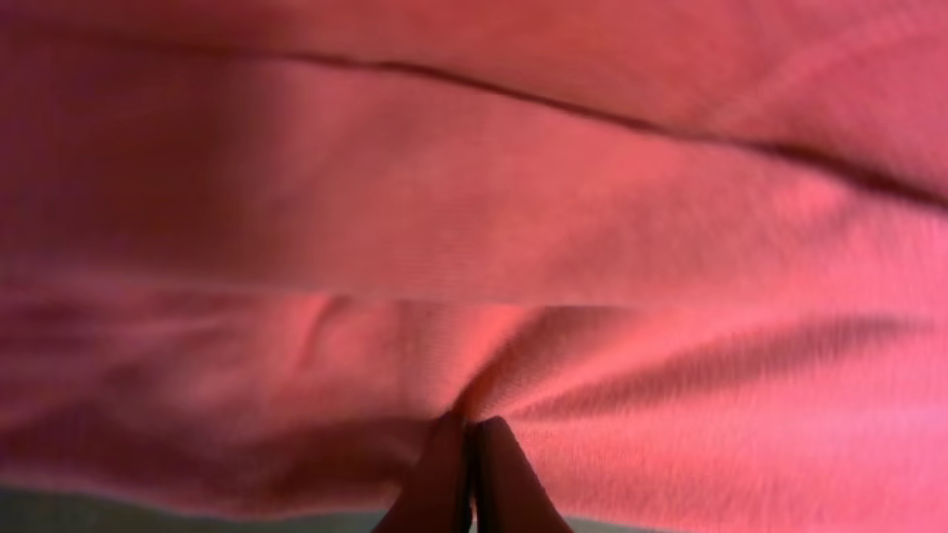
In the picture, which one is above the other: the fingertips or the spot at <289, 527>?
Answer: The fingertips.
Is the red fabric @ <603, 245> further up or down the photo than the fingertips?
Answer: Up.
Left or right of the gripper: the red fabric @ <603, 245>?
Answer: Right.
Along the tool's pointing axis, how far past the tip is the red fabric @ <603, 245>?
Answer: 10 mm.
